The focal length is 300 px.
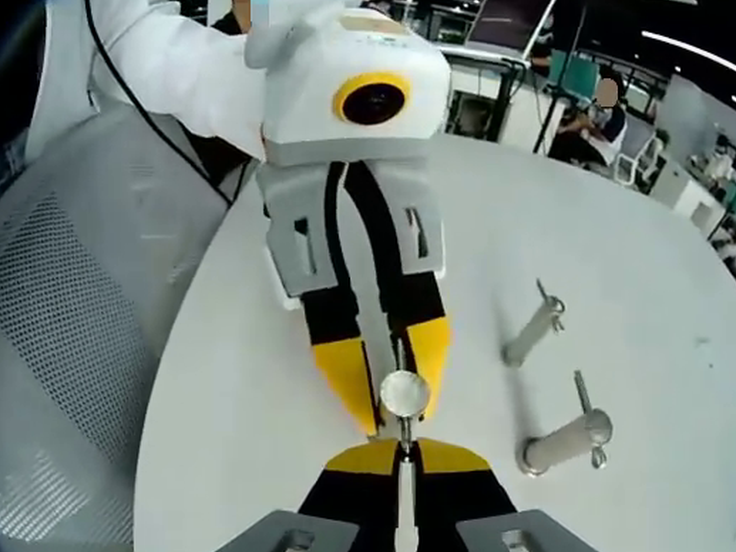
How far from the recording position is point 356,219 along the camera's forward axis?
0.309 meters

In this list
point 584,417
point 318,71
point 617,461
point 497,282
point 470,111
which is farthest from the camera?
point 470,111

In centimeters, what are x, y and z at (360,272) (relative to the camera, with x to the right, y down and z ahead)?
(-0.6, -0.3, 25.6)

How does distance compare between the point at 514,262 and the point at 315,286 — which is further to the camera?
the point at 514,262

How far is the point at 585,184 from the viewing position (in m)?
0.479

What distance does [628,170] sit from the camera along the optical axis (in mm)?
1579

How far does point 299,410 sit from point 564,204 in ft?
1.510

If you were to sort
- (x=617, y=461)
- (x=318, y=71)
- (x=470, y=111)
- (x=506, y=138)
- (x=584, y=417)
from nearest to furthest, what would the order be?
(x=318, y=71) < (x=584, y=417) < (x=617, y=461) < (x=506, y=138) < (x=470, y=111)

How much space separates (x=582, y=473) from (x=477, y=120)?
261.8 centimetres

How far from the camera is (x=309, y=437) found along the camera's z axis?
0.524 feet

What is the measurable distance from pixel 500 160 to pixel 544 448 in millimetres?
480

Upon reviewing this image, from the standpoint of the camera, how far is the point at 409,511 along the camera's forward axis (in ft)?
0.426

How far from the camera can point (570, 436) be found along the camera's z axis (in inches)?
4.41

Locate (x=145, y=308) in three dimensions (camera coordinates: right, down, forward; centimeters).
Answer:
(-18.8, 2.1, 20.3)

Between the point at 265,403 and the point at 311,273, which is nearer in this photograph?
the point at 311,273

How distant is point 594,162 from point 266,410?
2505 millimetres

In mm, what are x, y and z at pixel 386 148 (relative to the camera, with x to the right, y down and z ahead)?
(7, -55, 121)

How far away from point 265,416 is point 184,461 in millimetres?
67

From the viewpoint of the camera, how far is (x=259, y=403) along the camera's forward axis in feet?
0.564

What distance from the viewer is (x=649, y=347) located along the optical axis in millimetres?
213

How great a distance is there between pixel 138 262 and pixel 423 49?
25.4 centimetres

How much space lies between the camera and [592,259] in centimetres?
30.2

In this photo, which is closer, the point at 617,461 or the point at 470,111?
the point at 617,461
